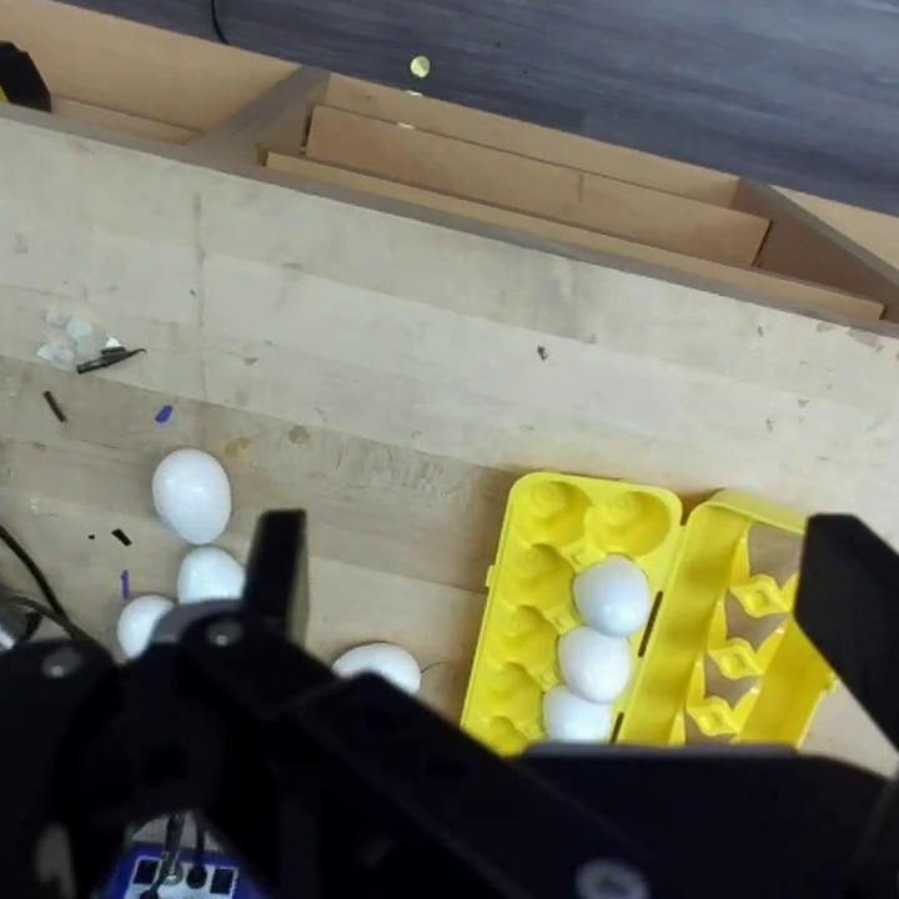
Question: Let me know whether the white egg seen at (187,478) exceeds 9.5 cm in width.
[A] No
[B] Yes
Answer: A

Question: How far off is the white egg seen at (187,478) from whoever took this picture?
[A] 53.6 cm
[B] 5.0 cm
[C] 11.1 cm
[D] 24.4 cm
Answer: A

